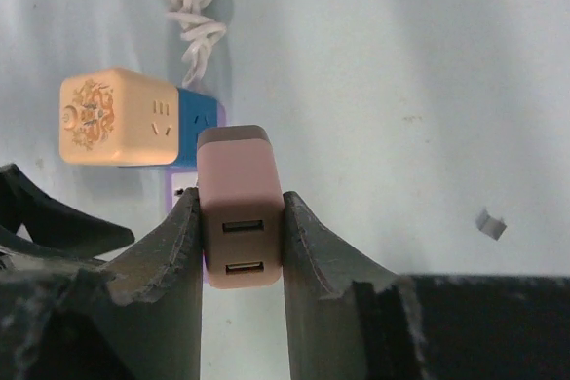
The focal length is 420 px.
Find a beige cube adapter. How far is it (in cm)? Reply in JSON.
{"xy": [118, 129], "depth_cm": 24.5}
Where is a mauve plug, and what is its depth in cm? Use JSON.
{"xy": [241, 209], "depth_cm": 12.3}
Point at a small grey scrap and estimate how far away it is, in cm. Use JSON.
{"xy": [491, 224], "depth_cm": 30.2}
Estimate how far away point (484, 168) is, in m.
0.31
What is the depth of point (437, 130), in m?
0.32
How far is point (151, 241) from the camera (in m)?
0.10
